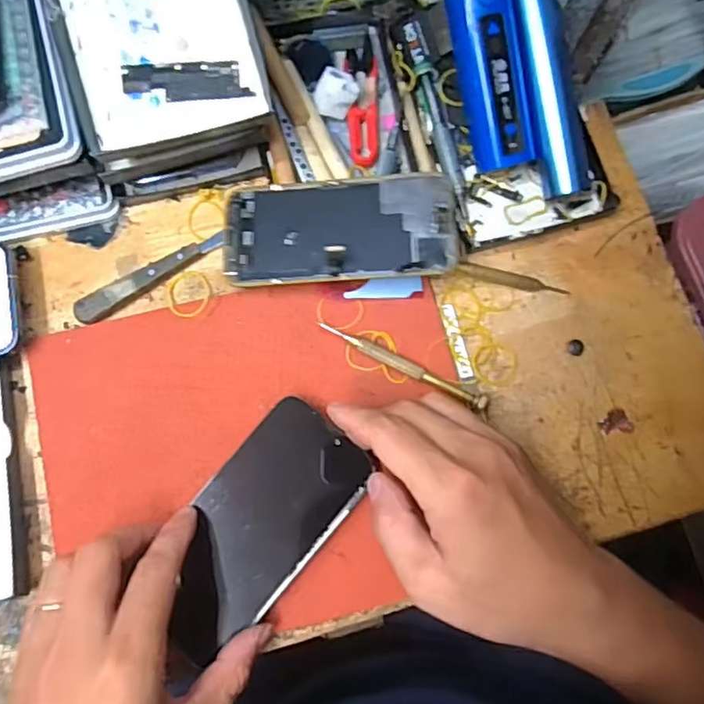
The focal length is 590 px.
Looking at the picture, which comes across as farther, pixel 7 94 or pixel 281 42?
pixel 281 42

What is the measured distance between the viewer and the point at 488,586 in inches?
10.19

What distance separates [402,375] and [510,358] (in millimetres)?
71

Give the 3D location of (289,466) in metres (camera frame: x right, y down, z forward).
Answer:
(-0.036, 0.067, 0.339)

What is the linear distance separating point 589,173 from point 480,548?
0.260 meters

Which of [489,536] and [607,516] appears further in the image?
[607,516]

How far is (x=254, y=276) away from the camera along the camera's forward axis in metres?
0.361

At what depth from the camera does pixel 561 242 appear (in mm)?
390

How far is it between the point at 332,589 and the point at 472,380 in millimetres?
151

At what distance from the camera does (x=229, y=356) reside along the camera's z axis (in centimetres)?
36.5

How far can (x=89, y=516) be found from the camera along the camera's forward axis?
1.122 ft

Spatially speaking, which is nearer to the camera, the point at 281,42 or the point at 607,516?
the point at 607,516

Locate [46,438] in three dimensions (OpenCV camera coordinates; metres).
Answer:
(-0.184, 0.052, 0.354)

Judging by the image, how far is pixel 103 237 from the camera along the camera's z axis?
1.266ft

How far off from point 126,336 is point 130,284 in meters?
0.033

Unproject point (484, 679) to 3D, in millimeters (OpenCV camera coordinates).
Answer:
(92, 227, 405)

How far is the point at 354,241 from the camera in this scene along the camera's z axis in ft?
1.182

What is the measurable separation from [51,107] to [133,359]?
0.147m

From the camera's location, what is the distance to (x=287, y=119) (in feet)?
1.254

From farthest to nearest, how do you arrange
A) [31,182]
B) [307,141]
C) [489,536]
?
[307,141]
[31,182]
[489,536]

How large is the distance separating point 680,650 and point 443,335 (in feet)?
0.665

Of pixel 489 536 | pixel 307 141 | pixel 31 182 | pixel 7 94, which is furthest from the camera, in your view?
pixel 307 141

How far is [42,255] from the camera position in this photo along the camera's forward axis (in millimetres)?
380
